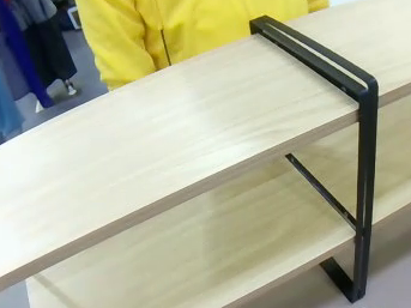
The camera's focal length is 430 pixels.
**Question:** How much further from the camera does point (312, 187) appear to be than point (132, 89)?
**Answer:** 2.9 in.

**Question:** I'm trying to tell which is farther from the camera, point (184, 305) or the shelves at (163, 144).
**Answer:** Point (184, 305).

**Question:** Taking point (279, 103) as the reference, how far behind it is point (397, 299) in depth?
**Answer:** 6.7 in.

